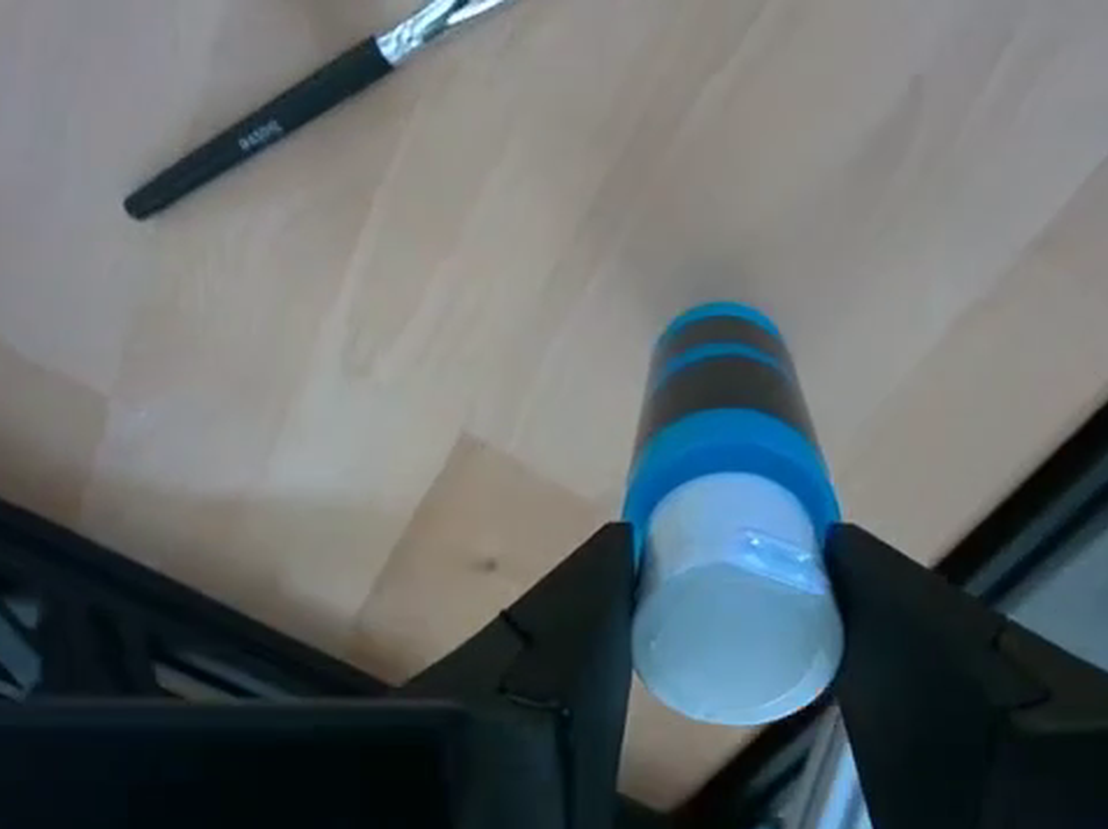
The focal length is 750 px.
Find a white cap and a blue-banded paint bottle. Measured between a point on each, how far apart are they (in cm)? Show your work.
White cap: pixel (737, 630), depth ≈ 9.1 cm
Blue-banded paint bottle: pixel (732, 507), depth ≈ 9.8 cm
Offset across the image ≈ 1.4 cm
Depth offset = 9.8 − 9.1 = 0.7 cm
Straight-line distance = √(offset across the image² + depth offset²) = √(1.4² + 0.7²) = 1.6 cm
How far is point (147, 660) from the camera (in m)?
0.230
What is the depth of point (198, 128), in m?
0.182
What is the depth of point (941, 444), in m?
0.210
